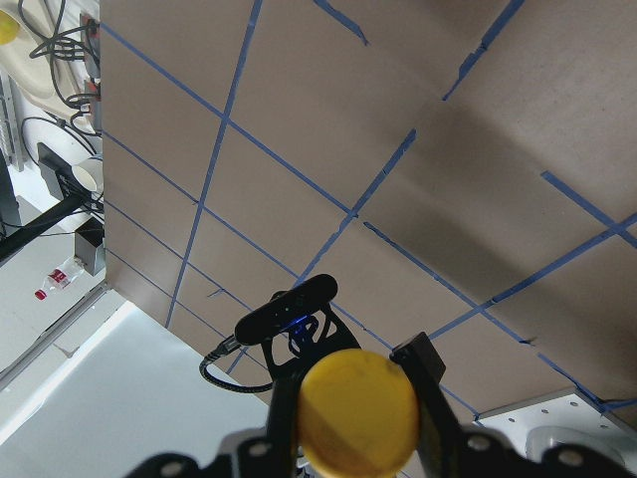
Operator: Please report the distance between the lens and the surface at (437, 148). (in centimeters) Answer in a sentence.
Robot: Looking through the camera, the surface at (437, 148) is about 54.7 cm away.
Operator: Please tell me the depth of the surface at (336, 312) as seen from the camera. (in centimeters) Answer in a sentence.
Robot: The camera sees the surface at (336, 312) at a depth of 89.6 cm.
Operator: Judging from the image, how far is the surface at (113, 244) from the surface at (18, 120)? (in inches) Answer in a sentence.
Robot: The real-world distance between the surface at (113, 244) and the surface at (18, 120) is approximately 15.6 in.
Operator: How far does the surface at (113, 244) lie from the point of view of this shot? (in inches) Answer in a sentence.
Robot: The surface at (113, 244) appears at a camera distance of 48.2 in.
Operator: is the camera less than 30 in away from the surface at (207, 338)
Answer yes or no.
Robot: No
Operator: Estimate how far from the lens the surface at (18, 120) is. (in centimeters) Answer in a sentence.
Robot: Seen from the camera, the surface at (18, 120) lies at a depth of 118.2 cm.
